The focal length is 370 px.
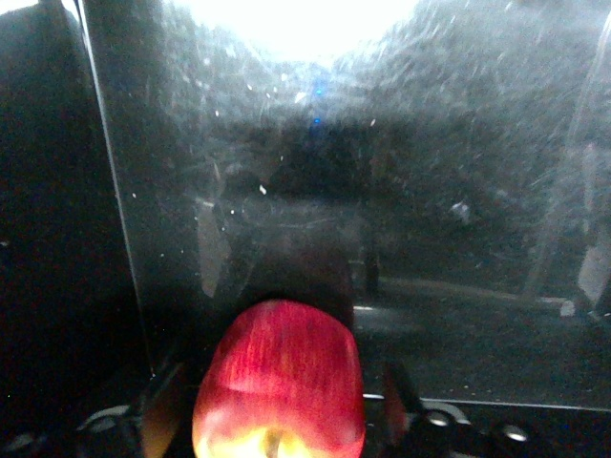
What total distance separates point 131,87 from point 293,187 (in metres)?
0.075

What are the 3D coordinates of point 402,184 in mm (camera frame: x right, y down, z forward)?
(39, -20, 155)

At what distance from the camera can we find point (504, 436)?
96 mm

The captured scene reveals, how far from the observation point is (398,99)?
142 millimetres

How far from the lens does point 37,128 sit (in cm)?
12.3

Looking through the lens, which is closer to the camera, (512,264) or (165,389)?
(165,389)

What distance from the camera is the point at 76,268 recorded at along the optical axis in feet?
0.476

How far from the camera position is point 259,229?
16.8 centimetres

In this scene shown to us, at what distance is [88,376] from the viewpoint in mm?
157

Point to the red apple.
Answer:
[279,378]

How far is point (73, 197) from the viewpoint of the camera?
140mm

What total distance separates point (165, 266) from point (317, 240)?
0.075 m

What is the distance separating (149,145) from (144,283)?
0.069 meters

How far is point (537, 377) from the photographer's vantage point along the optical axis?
7.61 inches

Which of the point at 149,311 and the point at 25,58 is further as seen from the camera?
the point at 149,311

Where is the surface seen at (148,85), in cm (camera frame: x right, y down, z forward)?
(-6.3, -5.8, 14.4)

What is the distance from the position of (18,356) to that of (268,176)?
110 millimetres

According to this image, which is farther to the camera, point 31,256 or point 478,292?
point 478,292
